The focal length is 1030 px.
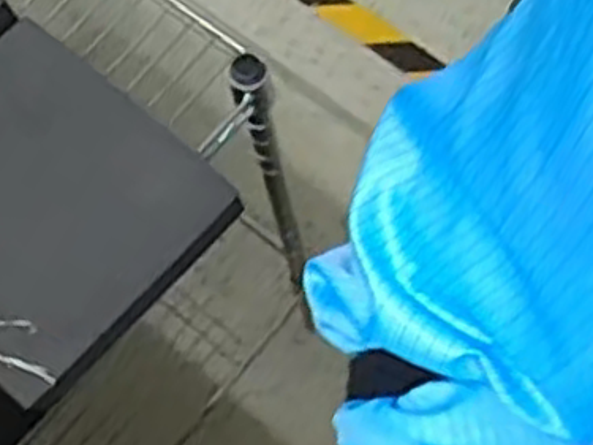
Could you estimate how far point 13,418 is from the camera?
21.55 inches

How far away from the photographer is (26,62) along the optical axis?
0.603 meters

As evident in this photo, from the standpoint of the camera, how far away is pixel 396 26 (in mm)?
1267

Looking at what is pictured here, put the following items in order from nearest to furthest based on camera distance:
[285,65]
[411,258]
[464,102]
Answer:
[464,102]
[411,258]
[285,65]

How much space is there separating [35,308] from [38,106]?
11.4 cm

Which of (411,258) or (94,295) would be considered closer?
(411,258)

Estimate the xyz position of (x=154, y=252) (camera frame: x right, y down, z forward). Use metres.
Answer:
(-0.078, 0.016, 0.572)

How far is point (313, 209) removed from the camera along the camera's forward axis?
3.794ft

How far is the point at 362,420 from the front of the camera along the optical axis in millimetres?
383

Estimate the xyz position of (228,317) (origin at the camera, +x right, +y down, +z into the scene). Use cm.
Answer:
(-7.4, 10.4, 114.7)

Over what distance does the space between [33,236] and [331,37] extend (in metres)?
0.739

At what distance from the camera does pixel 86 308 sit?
56.4cm

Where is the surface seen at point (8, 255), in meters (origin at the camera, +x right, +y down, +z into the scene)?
(-0.157, 0.018, 0.571)

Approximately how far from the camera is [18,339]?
558 millimetres

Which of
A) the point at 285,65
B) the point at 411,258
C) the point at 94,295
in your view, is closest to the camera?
the point at 411,258

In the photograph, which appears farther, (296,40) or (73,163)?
(296,40)

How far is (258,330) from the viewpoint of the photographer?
1129 mm

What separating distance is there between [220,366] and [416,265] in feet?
2.557

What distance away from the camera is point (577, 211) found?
28.1 cm

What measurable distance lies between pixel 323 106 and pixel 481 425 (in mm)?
891

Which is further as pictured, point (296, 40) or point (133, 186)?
point (296, 40)

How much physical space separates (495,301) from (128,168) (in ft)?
0.950

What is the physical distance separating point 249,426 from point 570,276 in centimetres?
85.0
